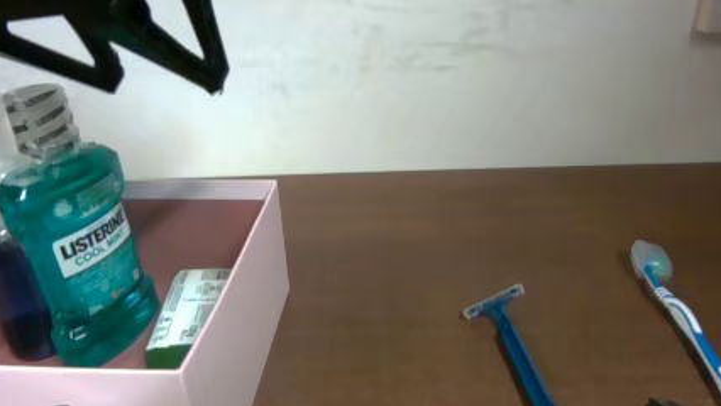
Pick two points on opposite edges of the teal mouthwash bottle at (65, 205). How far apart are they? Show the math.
Actual span ≈ 17.3 cm
Edges: (30, 87), (111, 358)
Span in the image = √((111 - 30)² + (358 - 87)²) = 283 px
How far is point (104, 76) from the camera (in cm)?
28.5
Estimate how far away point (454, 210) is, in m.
0.538
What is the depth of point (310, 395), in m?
0.331
